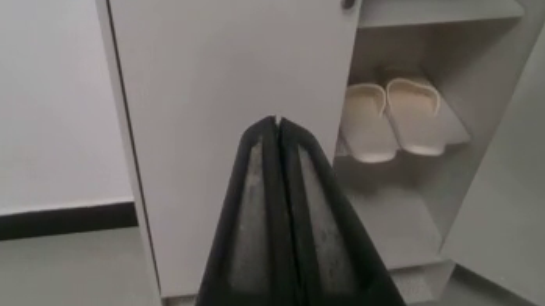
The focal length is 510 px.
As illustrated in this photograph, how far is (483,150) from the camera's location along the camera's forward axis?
818 millimetres

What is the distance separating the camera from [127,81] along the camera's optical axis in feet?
1.751

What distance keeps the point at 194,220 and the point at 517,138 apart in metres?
0.475

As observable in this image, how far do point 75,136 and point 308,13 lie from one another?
59.9 centimetres

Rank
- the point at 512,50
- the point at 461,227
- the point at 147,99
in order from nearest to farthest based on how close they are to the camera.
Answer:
the point at 147,99 < the point at 512,50 < the point at 461,227

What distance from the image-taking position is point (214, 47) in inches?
21.11

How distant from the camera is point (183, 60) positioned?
53.6 cm

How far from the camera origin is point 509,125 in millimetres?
743

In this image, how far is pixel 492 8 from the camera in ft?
2.290

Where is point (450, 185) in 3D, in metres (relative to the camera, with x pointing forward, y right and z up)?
(0.936, 0.315, -0.057)

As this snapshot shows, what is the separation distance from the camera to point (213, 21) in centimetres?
51.6

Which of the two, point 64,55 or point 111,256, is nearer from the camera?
point 64,55

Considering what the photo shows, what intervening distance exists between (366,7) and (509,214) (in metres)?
0.408

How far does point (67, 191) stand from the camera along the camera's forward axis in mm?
1043

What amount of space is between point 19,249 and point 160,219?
56.0 centimetres

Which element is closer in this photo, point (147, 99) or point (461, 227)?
point (147, 99)

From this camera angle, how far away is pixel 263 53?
55.9 cm

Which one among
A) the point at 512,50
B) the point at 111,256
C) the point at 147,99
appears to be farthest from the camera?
the point at 111,256

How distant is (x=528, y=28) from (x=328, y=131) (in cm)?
29.6

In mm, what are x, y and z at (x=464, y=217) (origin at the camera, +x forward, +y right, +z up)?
(874, 318, -108)

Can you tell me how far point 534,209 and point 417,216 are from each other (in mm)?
260

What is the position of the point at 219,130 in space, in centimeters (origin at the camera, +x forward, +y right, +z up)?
(61.7, -6.6, 2.8)
